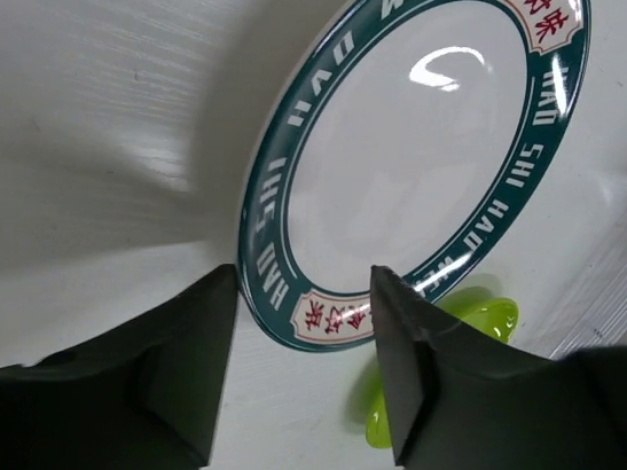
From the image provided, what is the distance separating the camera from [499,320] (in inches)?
13.43

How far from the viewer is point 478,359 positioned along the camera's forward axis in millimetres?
71

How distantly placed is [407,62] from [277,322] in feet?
0.346

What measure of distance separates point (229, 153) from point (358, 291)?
102 millimetres

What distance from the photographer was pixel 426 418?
0.078 meters

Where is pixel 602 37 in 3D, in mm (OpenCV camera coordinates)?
(145, -100, 220)

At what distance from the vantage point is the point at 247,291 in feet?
0.496

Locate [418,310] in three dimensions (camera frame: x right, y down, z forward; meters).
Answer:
(0.024, 0.017, 0.102)

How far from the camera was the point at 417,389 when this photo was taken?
0.084 m

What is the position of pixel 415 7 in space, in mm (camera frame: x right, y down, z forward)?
(32, -71, 138)

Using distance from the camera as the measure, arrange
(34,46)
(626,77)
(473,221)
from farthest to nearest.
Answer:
(626,77) > (473,221) > (34,46)

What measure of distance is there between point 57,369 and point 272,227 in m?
0.091

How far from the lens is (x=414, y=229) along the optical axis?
21.6 cm

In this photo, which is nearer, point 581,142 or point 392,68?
point 392,68

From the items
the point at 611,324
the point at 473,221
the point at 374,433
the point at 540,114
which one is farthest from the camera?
the point at 611,324

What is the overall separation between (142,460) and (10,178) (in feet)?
0.251

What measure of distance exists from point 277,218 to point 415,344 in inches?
3.04

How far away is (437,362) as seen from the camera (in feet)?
0.232

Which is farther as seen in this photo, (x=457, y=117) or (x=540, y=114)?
(x=540, y=114)

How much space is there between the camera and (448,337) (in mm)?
85

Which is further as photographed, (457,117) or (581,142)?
(581,142)

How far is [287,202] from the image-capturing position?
152mm

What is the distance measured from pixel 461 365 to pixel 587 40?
7.39 inches
